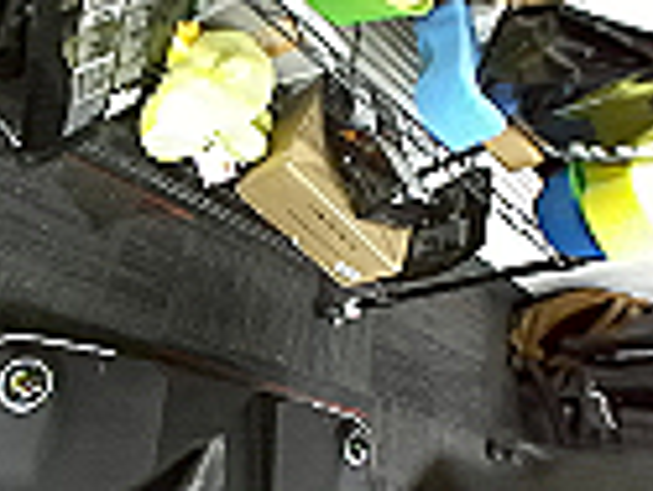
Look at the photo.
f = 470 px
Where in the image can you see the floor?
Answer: (75, 274)
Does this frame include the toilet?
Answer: No.
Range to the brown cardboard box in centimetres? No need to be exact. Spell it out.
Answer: Eighty centimetres.
